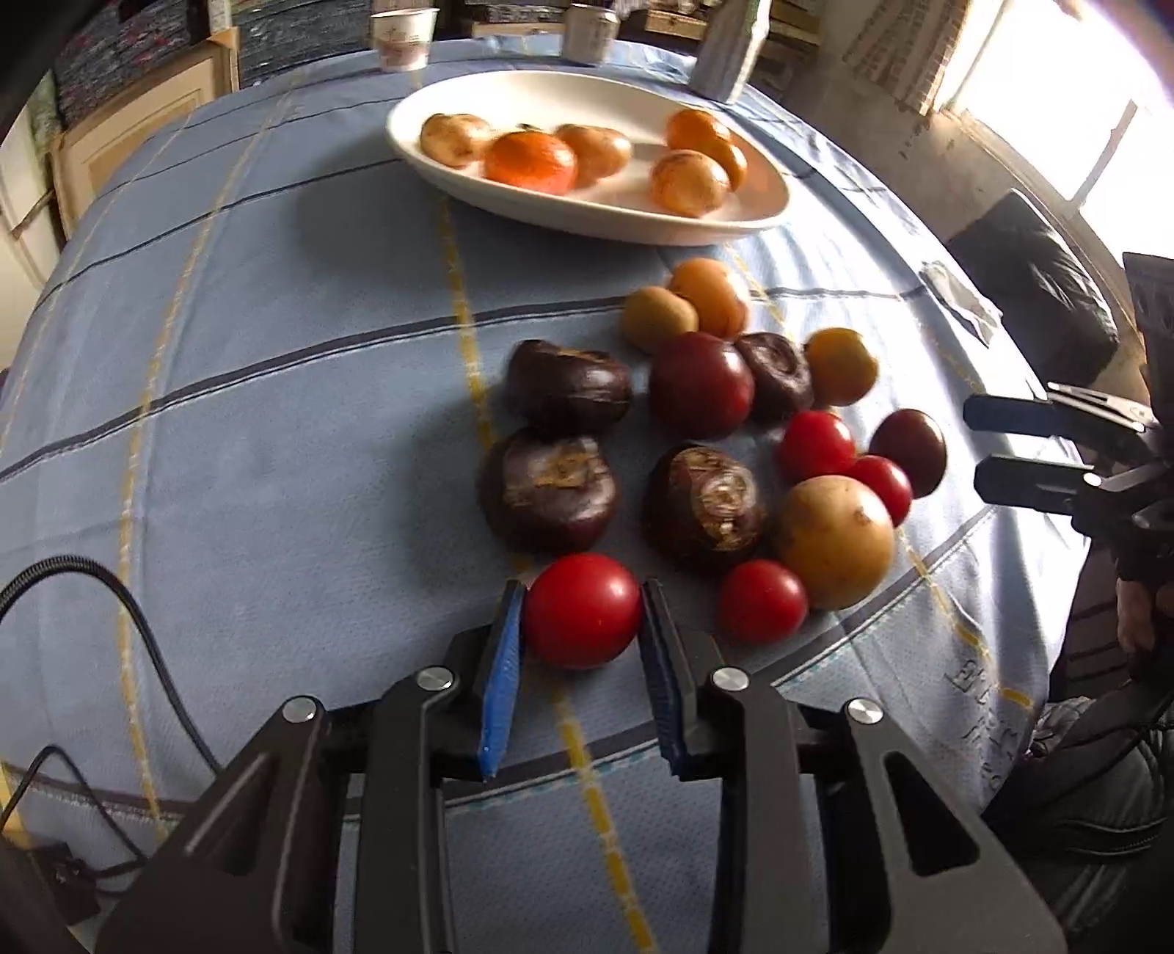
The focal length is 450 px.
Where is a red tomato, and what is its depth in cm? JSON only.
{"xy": [583, 609], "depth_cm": 10.5}
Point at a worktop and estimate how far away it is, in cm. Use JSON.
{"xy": [257, 367], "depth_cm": 14.7}
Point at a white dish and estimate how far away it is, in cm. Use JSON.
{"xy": [587, 205], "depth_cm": 15.8}
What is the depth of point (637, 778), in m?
0.11
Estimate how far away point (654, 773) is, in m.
0.11
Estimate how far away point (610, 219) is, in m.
0.17
